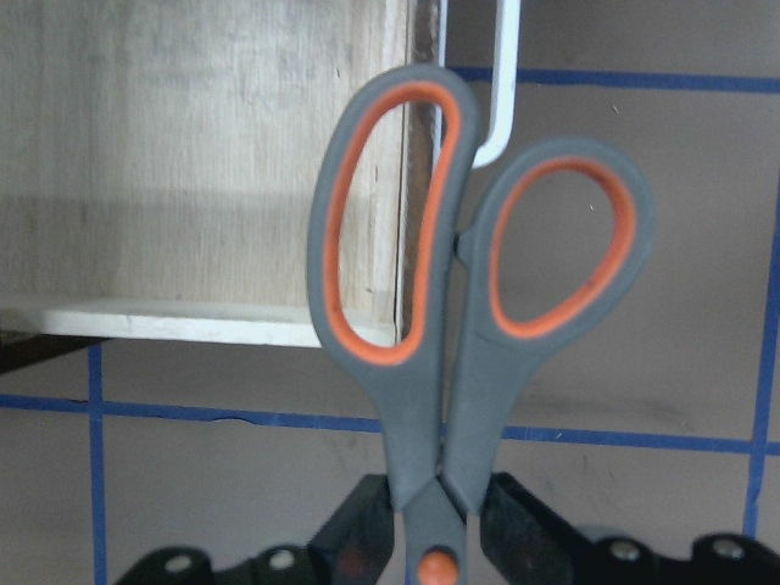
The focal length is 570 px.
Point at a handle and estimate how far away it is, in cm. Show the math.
Location: (399, 374)
Edge pixels: (307, 273), (444, 291)
Size in the image = sqrt((444 - 307)**2 + (291 - 273)**2) = 138 px
Actual size ~ 3.4 cm
Distance from the camera = focal length * actual size / size in the image = 570 * 3.4 / 138 = 14.0 cm
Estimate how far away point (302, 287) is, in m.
0.28
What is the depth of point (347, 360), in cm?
14.4
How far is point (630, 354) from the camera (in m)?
0.39
